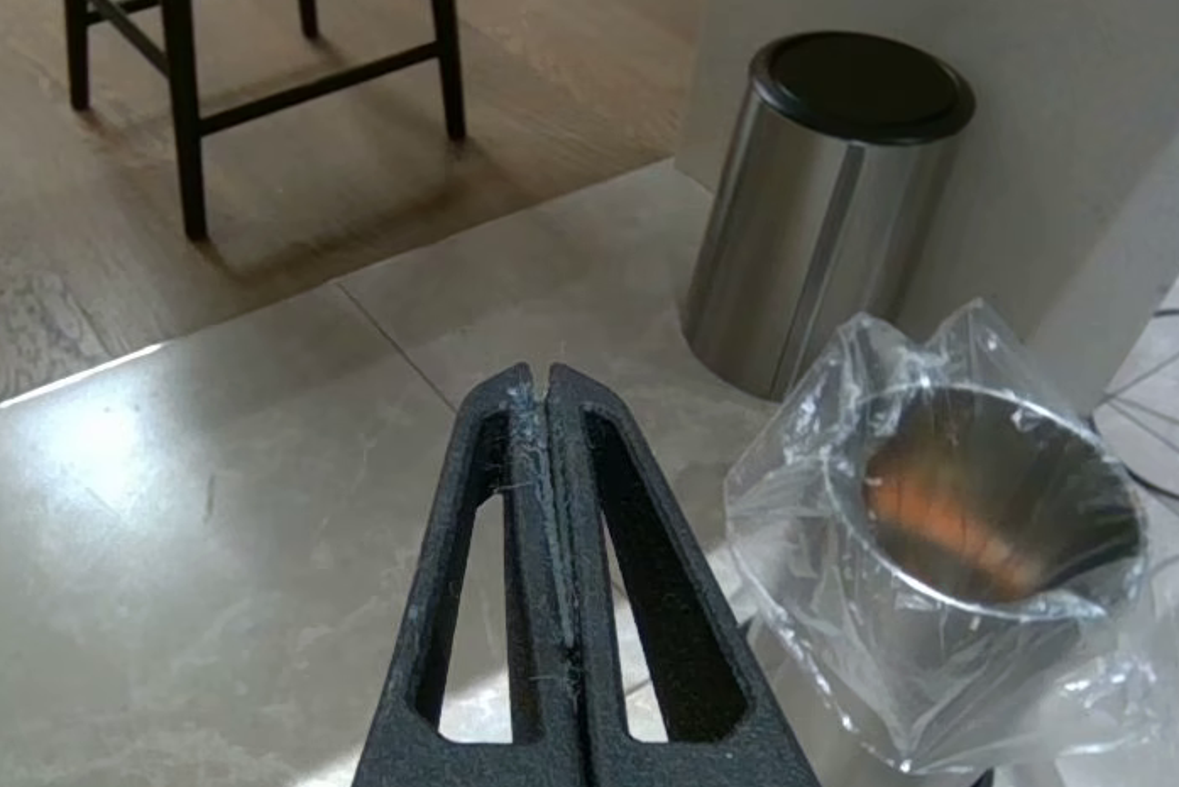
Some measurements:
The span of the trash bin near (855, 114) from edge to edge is 197 mm.
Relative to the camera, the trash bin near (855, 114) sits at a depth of 980 mm.
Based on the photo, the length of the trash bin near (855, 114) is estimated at 372 mm.
